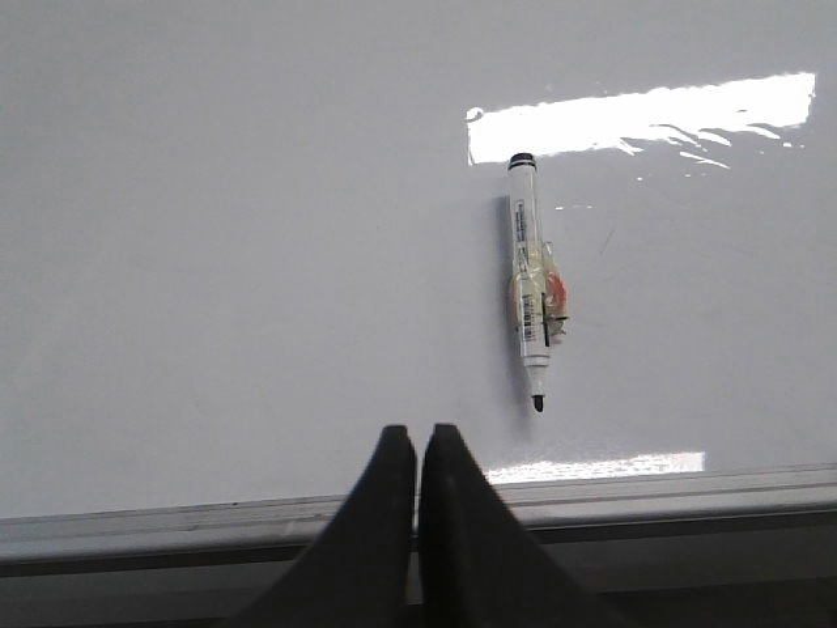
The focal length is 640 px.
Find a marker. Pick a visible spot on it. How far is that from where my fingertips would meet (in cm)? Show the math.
Where the fingertips would meet: pixel (417, 471), depth ≈ 11.6 cm
Marker: pixel (539, 293), depth ≈ 32.6 cm
Forward = object depth - fingertip depth = 32.6 - 11.6 = 21.0 cm
Right of the fingertips ≈ 6.1 cm
Down from the fingertips ≈ -3.0 cm
Distance = √(forward² + right² + down²) = √(21.0² + 6.1² + (-3.0)²) = 22.1 cm
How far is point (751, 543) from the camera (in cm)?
32.2
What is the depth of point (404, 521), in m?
0.083
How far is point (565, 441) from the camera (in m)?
0.325
